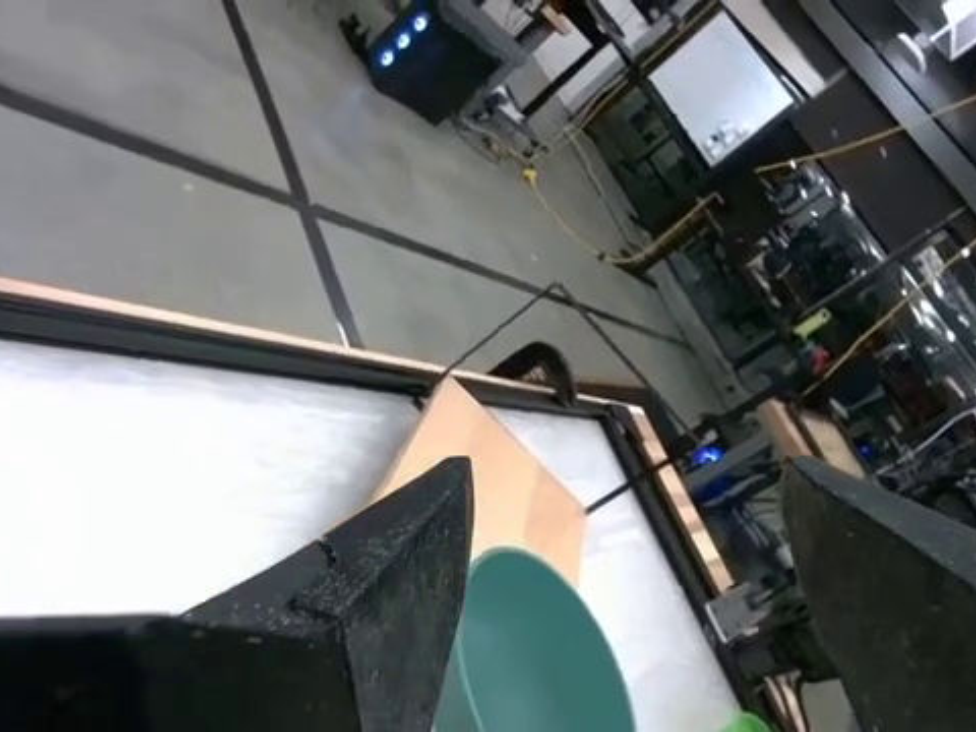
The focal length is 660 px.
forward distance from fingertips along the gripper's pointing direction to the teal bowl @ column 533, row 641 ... 20.9 centimetres
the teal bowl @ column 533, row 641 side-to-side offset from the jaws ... Left by 3.2 centimetres
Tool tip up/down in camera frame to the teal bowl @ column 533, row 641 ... Down
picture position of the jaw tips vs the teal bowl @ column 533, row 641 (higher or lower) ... Higher
